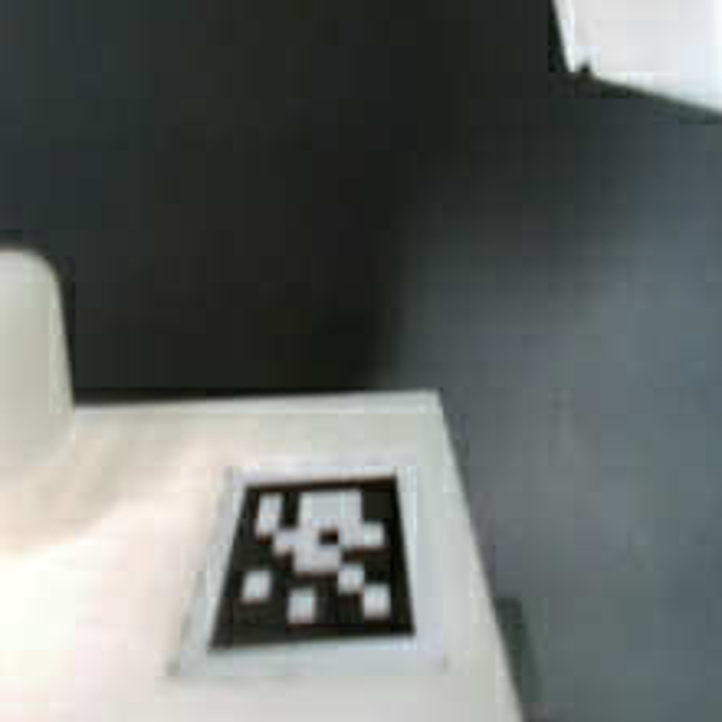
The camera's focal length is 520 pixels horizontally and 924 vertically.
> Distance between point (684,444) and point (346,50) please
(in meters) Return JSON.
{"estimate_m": 0.087}
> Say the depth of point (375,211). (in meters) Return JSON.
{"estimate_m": 0.102}
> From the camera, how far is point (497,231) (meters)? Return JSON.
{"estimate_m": 0.104}
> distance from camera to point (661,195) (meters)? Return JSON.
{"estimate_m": 0.103}
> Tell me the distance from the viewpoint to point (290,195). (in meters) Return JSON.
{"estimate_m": 0.101}
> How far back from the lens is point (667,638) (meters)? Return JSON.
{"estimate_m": 0.123}
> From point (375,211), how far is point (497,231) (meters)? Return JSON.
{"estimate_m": 0.025}
